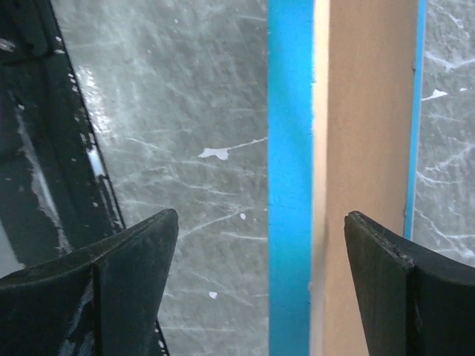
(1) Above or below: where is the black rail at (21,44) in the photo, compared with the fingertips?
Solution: above
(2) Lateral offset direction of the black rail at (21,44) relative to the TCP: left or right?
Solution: left
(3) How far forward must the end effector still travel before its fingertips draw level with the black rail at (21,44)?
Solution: 22.8 cm
